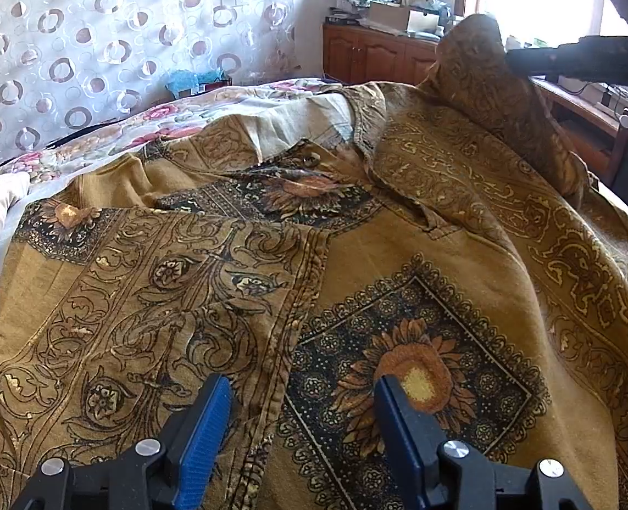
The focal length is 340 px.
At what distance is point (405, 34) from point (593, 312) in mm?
1712

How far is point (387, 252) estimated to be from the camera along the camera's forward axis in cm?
17.1

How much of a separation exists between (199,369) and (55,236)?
0.485ft

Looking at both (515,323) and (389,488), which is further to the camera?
(515,323)

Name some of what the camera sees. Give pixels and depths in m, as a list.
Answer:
- ochre printed shirt (421, 284): 0.154 m

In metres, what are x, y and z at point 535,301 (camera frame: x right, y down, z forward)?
(0.103, 0.018, 0.132)

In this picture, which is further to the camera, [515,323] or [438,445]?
[515,323]

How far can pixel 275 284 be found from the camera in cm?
15.5

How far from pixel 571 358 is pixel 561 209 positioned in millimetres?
105

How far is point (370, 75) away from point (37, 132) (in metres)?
1.88

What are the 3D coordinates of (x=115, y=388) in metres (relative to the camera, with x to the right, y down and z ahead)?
(-0.080, 0.052, 0.111)

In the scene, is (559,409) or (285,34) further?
(285,34)

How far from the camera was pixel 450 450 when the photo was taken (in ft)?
0.22

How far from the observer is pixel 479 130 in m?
0.27

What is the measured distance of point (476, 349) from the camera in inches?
5.02

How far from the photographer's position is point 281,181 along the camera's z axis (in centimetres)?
21.3

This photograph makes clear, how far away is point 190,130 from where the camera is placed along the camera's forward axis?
3.155 ft

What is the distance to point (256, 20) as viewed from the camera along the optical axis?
1.61 meters
